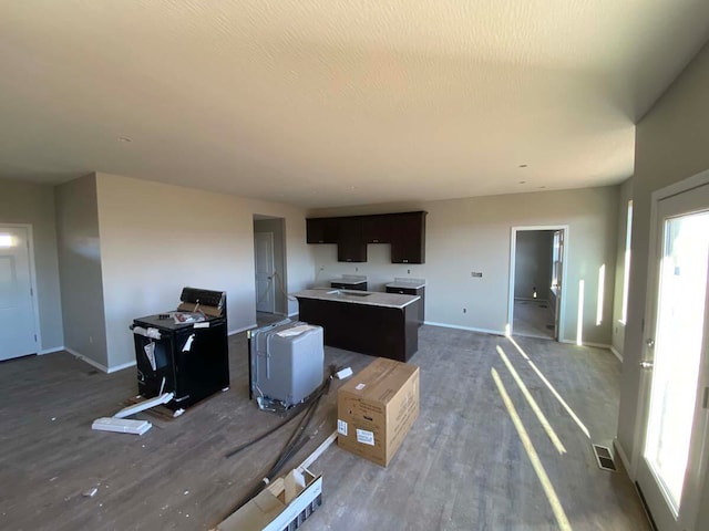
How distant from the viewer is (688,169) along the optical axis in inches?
59.9

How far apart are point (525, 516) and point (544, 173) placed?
3693 millimetres

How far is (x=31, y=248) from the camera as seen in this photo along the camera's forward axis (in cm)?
431

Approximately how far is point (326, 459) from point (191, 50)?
2.74 meters

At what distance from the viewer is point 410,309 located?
14.1 ft

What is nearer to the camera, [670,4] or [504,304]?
[670,4]

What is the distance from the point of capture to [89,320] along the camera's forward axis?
13.3ft

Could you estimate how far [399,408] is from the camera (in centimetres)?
235

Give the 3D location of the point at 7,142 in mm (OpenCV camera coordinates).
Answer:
(-3102, -1103, 2594)

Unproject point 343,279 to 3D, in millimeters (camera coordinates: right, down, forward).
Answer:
(-248, 327, 6852)

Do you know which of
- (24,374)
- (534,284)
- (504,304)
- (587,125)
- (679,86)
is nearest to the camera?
(679,86)

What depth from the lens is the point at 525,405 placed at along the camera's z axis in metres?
3.01

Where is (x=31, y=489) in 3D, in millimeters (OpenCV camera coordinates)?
(-2221, 1543, 1997)

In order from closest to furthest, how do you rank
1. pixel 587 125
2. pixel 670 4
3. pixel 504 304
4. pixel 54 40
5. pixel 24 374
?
pixel 670 4
pixel 54 40
pixel 587 125
pixel 24 374
pixel 504 304

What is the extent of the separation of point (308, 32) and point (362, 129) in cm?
113

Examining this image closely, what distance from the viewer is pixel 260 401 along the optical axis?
3.01 m

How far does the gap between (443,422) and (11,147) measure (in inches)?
190

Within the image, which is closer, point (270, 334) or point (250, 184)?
point (270, 334)

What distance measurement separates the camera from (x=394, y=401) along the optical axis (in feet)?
7.40

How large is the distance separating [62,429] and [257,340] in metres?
1.82

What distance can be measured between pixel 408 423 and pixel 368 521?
0.93m

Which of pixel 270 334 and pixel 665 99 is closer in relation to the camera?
pixel 665 99

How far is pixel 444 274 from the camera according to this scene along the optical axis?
590 centimetres
